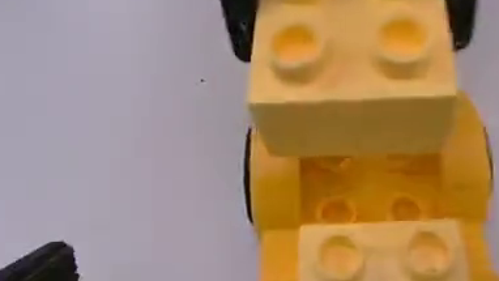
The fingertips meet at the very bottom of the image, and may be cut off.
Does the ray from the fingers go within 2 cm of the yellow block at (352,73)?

no

